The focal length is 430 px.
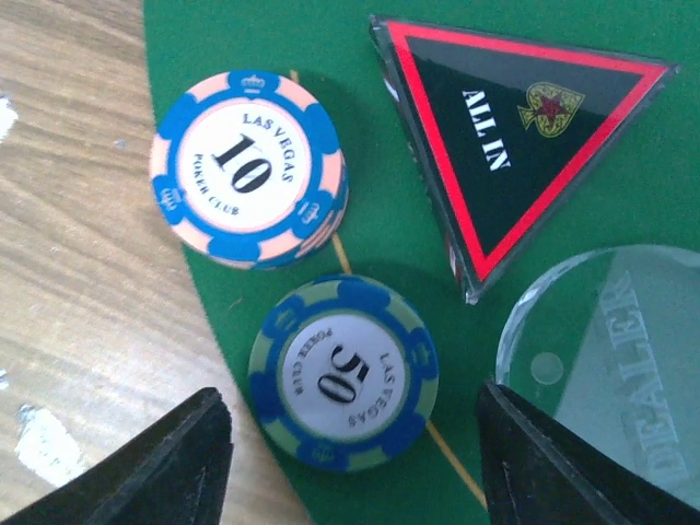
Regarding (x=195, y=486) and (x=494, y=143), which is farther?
(x=494, y=143)

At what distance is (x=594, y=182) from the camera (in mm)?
101

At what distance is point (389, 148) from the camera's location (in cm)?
10.3

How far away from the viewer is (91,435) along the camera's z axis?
108mm

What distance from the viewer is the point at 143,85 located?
109 millimetres

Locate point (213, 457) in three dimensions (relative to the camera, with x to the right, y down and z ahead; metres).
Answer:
(-0.022, 0.030, 0.066)

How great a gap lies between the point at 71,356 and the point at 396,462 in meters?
0.09

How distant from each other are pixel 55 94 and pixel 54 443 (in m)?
0.09

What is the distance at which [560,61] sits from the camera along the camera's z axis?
9.2cm

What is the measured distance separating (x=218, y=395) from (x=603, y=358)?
85 mm

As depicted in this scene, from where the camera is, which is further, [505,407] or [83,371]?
[83,371]

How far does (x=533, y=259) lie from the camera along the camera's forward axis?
0.331ft

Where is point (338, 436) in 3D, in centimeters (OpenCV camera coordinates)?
(-0.3, 3.6, 8.9)

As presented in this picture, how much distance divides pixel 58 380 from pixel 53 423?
0.01m

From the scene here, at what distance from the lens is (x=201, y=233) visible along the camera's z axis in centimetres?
8.8

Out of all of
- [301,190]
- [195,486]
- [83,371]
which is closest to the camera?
[195,486]

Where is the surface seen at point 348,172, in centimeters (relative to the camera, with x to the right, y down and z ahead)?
(-0.1, -2.2, 10.4)

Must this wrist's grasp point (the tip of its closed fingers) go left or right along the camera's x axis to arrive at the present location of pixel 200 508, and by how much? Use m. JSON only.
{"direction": "left", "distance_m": 0.022}

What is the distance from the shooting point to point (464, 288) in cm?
9.8

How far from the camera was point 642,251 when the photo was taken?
3.87 inches

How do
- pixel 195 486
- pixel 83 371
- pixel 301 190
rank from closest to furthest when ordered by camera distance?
1. pixel 195 486
2. pixel 301 190
3. pixel 83 371

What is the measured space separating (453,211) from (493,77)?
0.101 feet

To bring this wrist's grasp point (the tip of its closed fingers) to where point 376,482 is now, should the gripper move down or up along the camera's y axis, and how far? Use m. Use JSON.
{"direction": "down", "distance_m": 0.019}

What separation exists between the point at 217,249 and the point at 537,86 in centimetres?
7.7

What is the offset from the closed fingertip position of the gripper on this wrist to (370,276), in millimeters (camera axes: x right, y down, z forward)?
(4, -30, 7)

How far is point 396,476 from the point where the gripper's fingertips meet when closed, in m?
0.02
